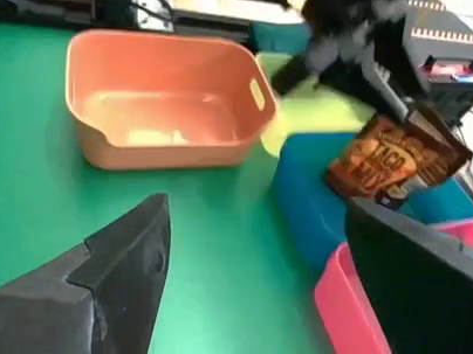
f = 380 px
I need the approach-axis distance from the fingertips to the blue tray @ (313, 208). Measure in centimeters. Round it.

21

What's the sideways correction so the jaws line up with the blue tray, in centimeters? Round it. Use signs: + is right.

+7

